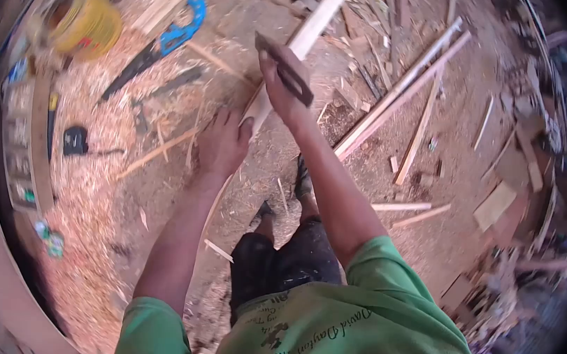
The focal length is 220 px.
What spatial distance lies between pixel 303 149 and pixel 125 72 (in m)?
0.471

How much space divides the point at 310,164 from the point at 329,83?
0.252m

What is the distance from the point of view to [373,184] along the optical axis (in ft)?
4.514

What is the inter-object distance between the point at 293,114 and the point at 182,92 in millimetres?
268

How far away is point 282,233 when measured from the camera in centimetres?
130.6

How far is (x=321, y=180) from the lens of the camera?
34.3 cm

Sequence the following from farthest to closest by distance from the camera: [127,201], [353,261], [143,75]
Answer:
[127,201] > [143,75] > [353,261]

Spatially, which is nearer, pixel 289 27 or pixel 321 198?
pixel 321 198

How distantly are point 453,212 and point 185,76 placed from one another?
2.217 m

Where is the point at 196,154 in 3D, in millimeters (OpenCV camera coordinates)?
(-196, -51, 455)

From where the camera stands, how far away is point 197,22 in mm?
379

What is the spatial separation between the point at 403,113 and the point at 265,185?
1.275 meters

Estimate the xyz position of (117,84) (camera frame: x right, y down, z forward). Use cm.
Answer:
(-40.0, -22.8, 37.0)

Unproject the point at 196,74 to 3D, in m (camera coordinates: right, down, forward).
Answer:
(-0.191, -0.230, 0.408)

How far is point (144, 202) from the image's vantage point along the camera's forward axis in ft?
1.473

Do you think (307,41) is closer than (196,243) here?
No

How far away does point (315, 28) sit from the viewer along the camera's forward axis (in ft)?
1.359

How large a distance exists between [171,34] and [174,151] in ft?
0.951

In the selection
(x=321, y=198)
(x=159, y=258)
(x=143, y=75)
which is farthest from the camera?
(x=143, y=75)

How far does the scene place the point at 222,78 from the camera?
418 millimetres

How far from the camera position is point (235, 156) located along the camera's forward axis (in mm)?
398

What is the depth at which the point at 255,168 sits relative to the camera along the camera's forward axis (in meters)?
0.489

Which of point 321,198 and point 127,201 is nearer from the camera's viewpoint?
point 321,198
